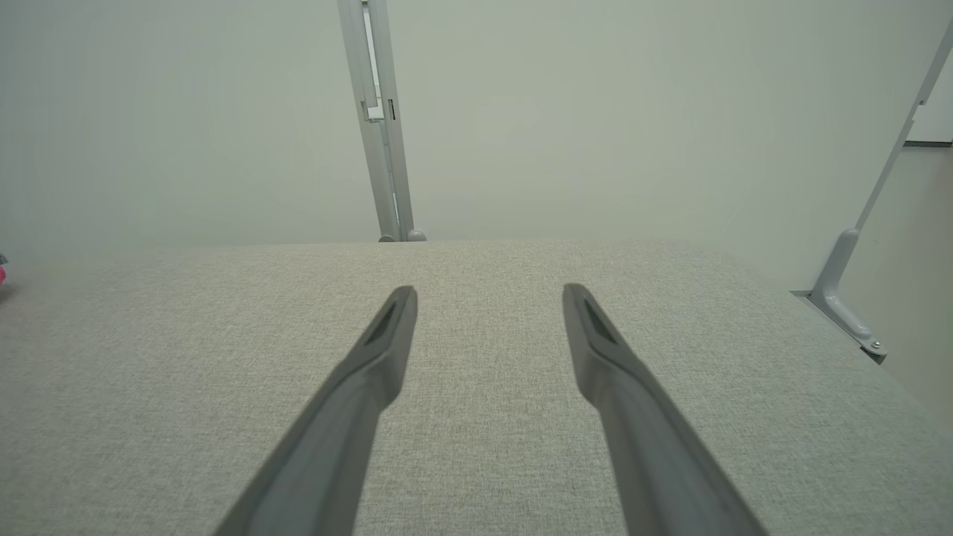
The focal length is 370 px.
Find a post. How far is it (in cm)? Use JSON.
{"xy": [380, 134], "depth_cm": 70.3}
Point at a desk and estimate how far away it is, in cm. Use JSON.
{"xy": [149, 335], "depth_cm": 30.7}
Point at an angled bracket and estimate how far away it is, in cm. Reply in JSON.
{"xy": [833, 281], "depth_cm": 83.5}
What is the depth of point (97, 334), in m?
0.311
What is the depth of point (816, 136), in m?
0.679
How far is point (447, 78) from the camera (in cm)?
65.3
